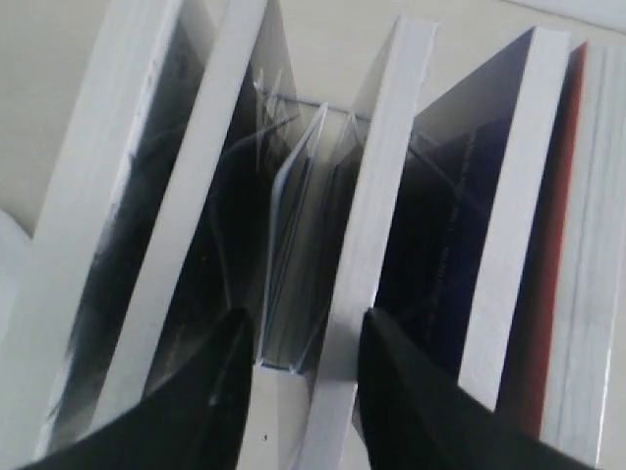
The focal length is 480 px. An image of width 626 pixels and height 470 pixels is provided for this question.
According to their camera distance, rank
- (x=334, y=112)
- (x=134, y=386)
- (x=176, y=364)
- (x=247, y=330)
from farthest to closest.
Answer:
1. (x=334, y=112)
2. (x=176, y=364)
3. (x=134, y=386)
4. (x=247, y=330)

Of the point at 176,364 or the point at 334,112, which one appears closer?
the point at 176,364

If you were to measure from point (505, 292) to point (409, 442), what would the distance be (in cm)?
6.9

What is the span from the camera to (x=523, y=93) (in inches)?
5.37

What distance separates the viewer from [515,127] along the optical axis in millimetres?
135

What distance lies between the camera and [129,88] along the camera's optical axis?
5.31 inches

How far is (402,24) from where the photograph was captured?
5.44 inches

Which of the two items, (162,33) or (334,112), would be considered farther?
(334,112)

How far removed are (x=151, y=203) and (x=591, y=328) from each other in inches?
5.18

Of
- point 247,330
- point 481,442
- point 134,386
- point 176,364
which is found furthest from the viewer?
point 176,364

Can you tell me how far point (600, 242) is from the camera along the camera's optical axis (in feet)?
0.432

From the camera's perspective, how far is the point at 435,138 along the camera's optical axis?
20.3 cm

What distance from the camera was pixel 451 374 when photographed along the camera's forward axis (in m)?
0.133

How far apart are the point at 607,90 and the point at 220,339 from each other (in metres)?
0.124

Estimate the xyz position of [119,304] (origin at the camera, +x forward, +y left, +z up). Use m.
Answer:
(0.150, 0.059, -0.021)

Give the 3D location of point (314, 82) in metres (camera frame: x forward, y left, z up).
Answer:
(0.354, -0.001, 0.113)

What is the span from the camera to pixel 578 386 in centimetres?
12.8

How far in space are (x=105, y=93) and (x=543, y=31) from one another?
0.412 ft

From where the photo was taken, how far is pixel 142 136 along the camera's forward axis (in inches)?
5.45

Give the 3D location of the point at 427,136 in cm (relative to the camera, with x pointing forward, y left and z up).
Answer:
(21.6, -5.1, 4.4)

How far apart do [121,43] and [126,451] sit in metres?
0.114

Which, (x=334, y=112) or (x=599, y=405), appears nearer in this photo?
(x=599, y=405)

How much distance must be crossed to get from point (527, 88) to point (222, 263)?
0.113 meters
